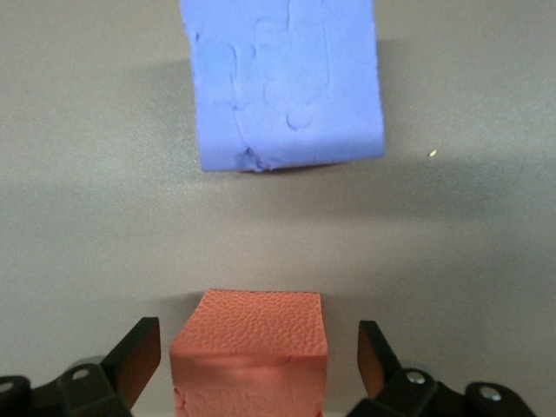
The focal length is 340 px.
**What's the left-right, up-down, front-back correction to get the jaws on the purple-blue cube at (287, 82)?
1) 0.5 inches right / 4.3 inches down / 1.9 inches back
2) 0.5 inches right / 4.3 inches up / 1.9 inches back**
2

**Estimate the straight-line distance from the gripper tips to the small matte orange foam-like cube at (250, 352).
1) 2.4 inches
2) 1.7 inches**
2

